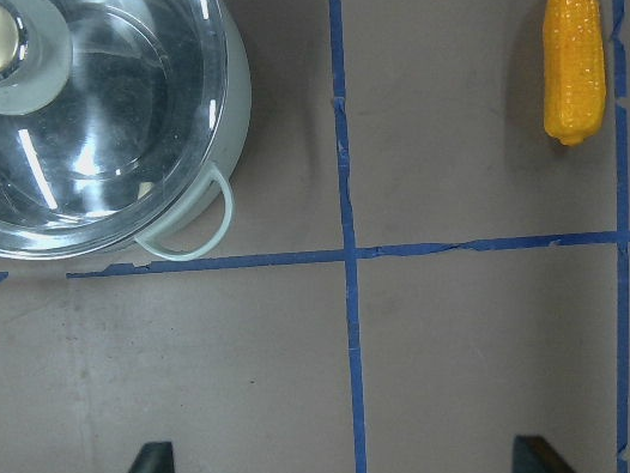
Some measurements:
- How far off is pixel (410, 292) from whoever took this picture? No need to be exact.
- About 49 centimeters.
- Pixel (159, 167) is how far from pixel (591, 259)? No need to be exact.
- About 37 centimeters.
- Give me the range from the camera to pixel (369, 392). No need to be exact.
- About 49 centimeters.
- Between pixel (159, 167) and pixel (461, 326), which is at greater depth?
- Pixel (461, 326).
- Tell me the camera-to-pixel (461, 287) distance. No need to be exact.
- About 49 centimeters.
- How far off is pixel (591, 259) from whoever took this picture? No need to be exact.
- About 49 centimeters.
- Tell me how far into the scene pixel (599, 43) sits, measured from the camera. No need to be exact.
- About 44 centimeters.
